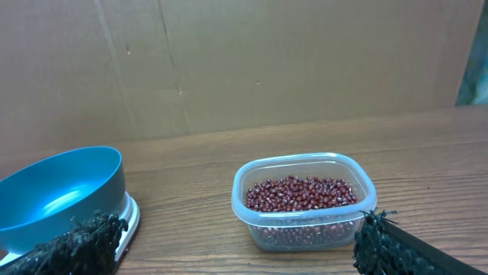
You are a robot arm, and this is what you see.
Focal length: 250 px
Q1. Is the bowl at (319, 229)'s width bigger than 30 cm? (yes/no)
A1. no

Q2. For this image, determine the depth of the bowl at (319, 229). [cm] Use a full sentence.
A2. From the lens, the bowl at (319, 229) is about 25.4 cm away.

